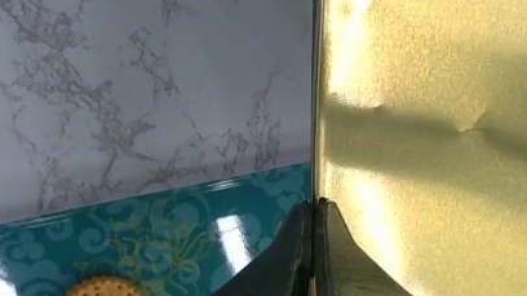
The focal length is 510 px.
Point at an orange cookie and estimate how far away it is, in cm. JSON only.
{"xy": [106, 287], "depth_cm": 27.9}
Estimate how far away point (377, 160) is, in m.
0.161
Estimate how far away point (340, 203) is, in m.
0.160
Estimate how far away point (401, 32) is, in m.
0.150
